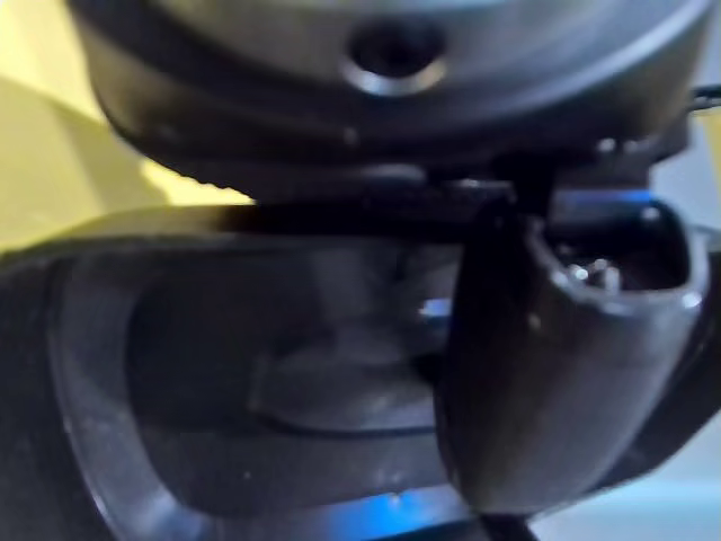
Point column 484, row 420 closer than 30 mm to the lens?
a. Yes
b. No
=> b.
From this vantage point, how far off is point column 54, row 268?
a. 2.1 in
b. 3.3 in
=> b.
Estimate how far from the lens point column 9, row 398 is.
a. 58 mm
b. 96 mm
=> b.
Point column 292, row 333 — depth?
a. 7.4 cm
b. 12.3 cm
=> b.
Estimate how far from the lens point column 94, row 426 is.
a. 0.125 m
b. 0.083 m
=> a.
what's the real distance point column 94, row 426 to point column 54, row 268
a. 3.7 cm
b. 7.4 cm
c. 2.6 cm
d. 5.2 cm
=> b.
